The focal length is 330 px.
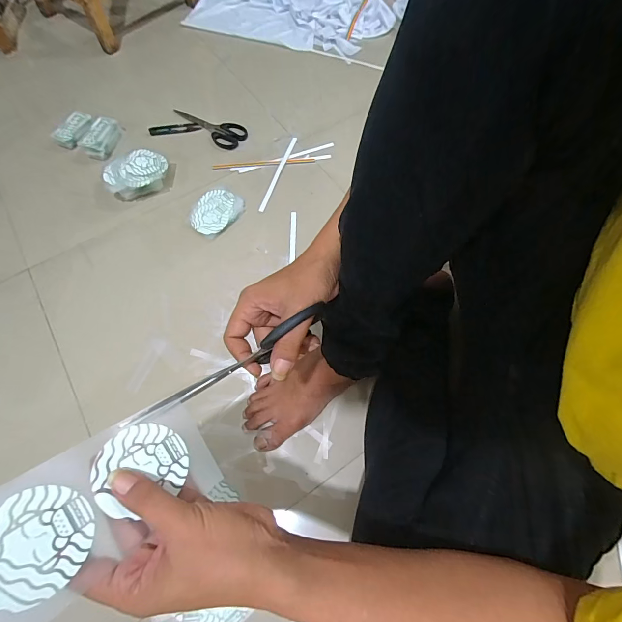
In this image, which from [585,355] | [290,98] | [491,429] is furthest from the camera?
[290,98]

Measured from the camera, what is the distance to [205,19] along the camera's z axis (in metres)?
0.879

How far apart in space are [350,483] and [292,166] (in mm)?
617

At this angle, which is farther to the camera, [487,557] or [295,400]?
[295,400]

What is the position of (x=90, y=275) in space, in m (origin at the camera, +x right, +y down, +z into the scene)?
(-0.413, -0.067, 0.621)

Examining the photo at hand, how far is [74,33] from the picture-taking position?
816 millimetres

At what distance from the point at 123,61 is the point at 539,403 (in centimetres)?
112.1

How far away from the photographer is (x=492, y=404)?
35.1cm

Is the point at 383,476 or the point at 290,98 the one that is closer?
the point at 383,476

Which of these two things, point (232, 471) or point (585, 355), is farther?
point (232, 471)

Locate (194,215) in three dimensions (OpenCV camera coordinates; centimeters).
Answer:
(-22.6, -18.5, 64.2)

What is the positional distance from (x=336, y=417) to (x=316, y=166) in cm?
52.5

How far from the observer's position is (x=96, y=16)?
0.757 m

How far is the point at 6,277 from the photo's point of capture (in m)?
0.590

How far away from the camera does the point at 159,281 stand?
611 millimetres

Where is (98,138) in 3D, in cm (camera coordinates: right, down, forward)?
(-43.6, -35.4, 68.2)

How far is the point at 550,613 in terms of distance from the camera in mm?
248

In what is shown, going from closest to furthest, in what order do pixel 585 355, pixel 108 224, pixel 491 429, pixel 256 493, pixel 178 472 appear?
pixel 585 355, pixel 178 472, pixel 491 429, pixel 256 493, pixel 108 224

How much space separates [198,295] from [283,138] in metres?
0.417

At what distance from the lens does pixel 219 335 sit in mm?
561

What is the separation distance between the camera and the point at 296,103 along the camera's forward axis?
0.792m

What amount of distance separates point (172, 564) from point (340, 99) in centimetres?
91.4

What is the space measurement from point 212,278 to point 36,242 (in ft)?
1.126
